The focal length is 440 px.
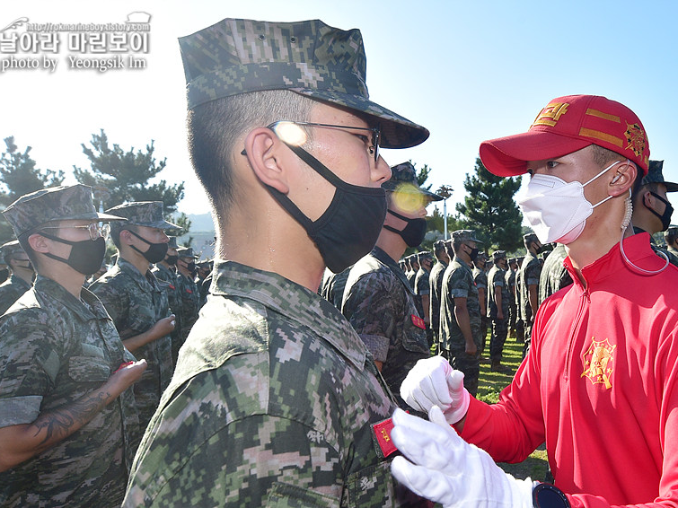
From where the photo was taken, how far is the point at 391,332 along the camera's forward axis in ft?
11.5

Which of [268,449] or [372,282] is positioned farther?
[372,282]

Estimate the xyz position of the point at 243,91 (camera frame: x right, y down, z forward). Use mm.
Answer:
(-272, -468, 1272)

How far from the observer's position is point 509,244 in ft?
122

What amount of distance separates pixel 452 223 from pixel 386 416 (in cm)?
4159

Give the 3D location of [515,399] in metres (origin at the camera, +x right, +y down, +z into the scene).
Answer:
(0.91, 0.75, 2.24)

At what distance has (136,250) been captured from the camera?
18.6 feet

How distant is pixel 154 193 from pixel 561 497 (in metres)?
33.4

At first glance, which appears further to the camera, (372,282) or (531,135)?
(372,282)

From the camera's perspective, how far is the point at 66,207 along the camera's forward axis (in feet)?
11.9

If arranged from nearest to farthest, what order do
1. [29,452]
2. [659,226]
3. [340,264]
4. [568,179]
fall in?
[340,264]
[568,179]
[29,452]
[659,226]

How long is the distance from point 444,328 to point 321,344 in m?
7.00

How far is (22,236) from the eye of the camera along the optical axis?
348 centimetres

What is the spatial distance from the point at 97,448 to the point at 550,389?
9.64 ft

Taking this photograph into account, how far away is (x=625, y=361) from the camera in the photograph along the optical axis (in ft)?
5.37

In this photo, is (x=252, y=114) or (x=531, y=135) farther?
(x=531, y=135)

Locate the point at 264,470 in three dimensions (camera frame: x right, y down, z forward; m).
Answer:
(-0.15, 0.45, 0.92)

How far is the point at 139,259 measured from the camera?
5.69 meters

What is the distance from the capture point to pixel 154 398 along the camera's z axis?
5.06 metres

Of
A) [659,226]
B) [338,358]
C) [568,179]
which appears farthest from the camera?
[659,226]

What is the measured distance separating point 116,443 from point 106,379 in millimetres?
501

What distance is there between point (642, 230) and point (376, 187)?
4500 mm

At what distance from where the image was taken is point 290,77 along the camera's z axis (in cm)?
129
